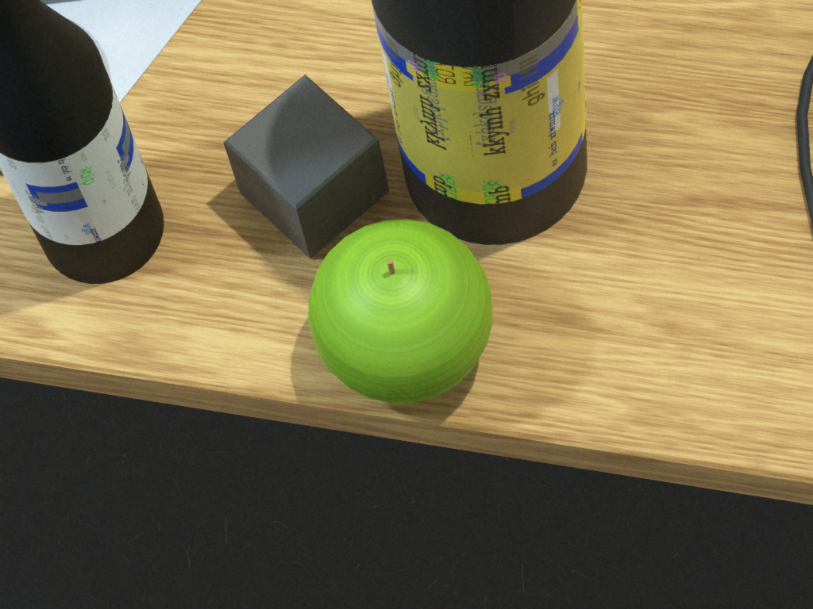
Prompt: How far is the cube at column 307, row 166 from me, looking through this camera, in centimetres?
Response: From the viewpoint of this photo, the cube at column 307, row 166 is 98.6 centimeters away.

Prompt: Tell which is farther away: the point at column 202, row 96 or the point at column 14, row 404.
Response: In terms of distance to the camera, between the point at column 202, row 96 and the point at column 14, row 404 the larger belongs to the point at column 14, row 404.

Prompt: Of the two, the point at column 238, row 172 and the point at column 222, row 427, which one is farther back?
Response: Between the point at column 238, row 172 and the point at column 222, row 427, the one lying at greater depth is the point at column 222, row 427.

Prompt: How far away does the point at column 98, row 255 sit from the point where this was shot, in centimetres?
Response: Measured from the camera, the point at column 98, row 255 is 100.3 centimeters away.

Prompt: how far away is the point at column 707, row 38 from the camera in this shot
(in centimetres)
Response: Along the camera's viewing axis, the point at column 707, row 38 is 105.7 centimeters out.

